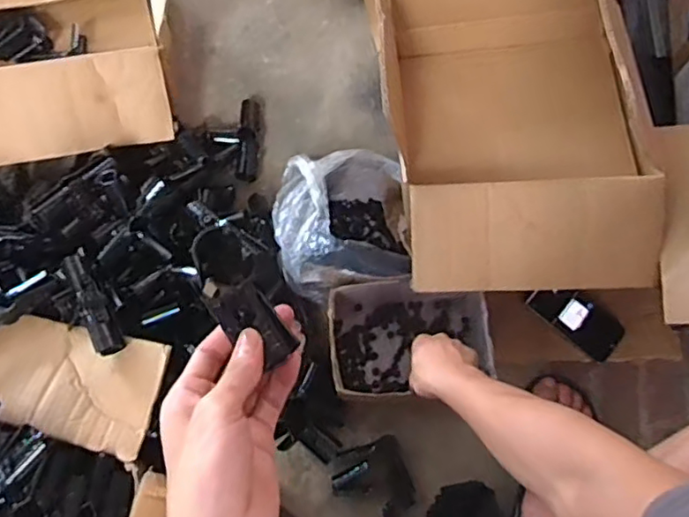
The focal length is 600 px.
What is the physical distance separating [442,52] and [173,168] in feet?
1.427

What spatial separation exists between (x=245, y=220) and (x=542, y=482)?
49.8 cm

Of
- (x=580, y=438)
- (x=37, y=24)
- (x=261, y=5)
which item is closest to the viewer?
(x=580, y=438)

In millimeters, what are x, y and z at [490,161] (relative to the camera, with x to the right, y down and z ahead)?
(209, -139, 861)

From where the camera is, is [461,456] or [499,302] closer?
[461,456]

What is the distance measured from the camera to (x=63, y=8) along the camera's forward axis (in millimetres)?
926

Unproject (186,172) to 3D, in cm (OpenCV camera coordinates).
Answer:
(-23.4, -12.7, 89.2)

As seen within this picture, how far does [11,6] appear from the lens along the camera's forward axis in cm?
90.6

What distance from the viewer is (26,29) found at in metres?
0.914

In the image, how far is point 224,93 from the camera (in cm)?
100.4

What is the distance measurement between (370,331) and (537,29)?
0.468 metres

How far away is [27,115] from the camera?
0.847 metres

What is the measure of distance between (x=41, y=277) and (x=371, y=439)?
0.478 m

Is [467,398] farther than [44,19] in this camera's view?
No

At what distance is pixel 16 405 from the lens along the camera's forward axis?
2.305ft

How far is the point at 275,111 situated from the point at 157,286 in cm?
37.1

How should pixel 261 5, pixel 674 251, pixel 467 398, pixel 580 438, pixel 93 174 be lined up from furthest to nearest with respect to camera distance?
1. pixel 261 5
2. pixel 93 174
3. pixel 674 251
4. pixel 467 398
5. pixel 580 438

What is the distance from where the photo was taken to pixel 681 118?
878 mm

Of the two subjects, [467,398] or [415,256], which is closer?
[467,398]

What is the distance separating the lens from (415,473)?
804mm

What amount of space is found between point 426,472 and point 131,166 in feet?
2.001

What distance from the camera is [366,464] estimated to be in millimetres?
785

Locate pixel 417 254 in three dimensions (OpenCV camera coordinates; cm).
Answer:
(9.3, -0.5, 76.8)
